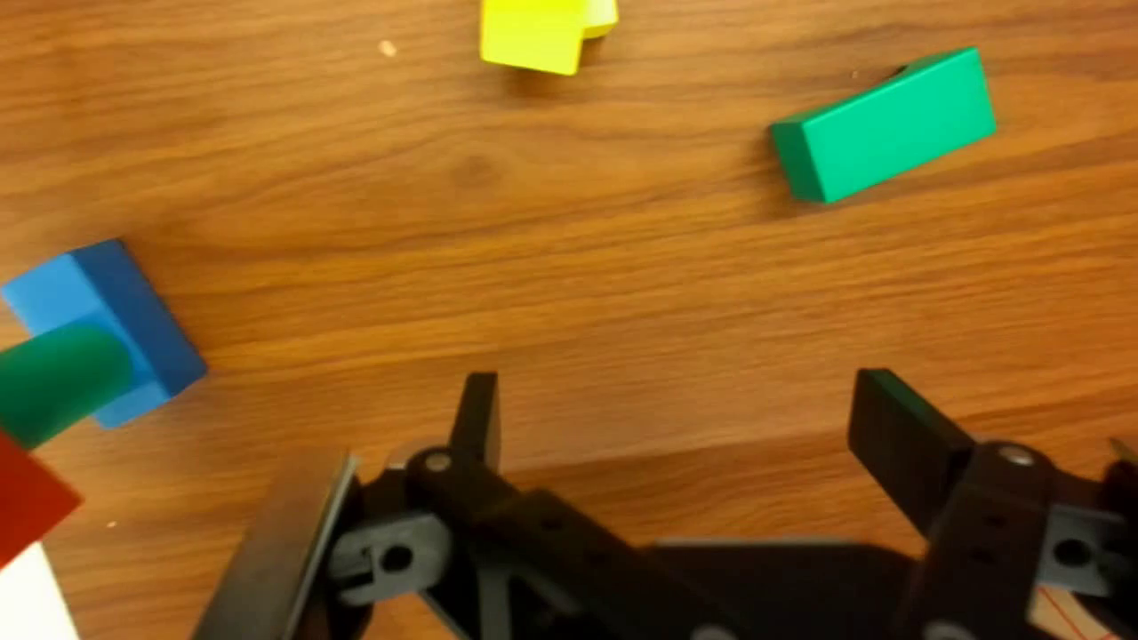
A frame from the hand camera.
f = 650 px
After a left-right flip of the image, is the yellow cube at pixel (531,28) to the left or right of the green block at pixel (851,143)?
right
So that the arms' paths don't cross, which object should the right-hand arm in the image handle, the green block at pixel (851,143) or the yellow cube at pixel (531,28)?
the green block
